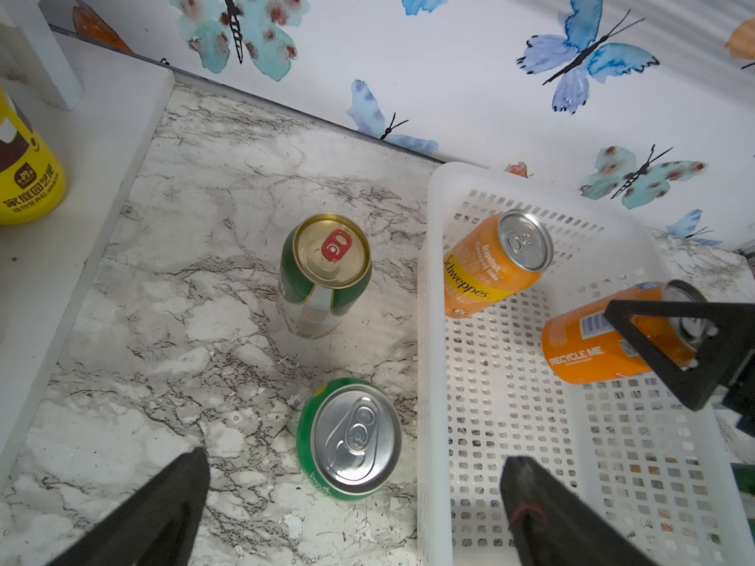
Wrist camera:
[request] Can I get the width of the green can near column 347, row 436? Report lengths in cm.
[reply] roughly 5.9 centimetres
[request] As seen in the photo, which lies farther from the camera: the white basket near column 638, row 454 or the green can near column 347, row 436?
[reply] It would be the white basket.
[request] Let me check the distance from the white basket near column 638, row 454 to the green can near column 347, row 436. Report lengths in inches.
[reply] Somewhere around 11.8 inches.
